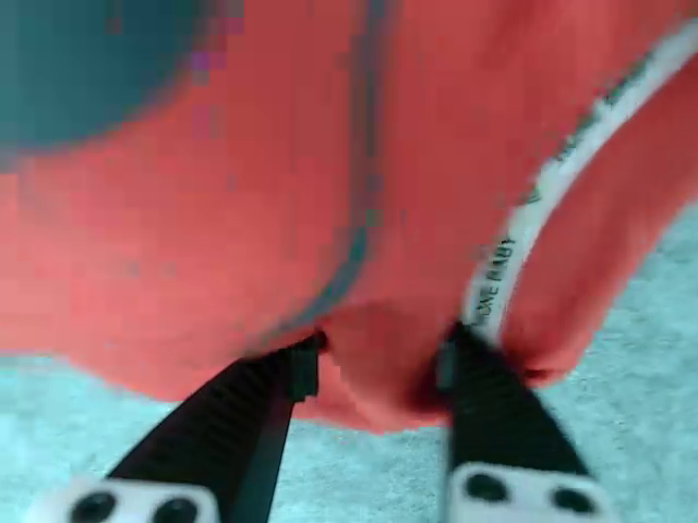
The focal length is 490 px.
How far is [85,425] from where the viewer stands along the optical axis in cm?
15.4

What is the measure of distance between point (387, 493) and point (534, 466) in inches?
4.30

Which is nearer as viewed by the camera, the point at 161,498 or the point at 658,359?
the point at 161,498

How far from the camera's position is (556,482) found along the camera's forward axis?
78 millimetres

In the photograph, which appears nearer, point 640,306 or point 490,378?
point 490,378

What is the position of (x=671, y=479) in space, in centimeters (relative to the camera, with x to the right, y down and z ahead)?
(12.1, 8.0, 17.8)

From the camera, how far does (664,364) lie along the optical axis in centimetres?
14.3

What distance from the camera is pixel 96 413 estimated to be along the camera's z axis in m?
0.15

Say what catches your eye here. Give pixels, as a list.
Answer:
- red shirt (218, 197)

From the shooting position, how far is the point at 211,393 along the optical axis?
10.0cm

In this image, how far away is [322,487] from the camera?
0.17 metres

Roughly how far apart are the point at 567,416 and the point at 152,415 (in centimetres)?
12.8

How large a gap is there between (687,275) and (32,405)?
18.5 centimetres

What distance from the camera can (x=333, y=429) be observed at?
157 millimetres

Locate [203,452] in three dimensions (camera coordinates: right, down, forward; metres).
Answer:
(-0.023, 0.034, 0.086)

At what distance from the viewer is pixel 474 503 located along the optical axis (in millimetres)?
74

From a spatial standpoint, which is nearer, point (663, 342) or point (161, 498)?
point (161, 498)

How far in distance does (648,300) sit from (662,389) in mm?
38
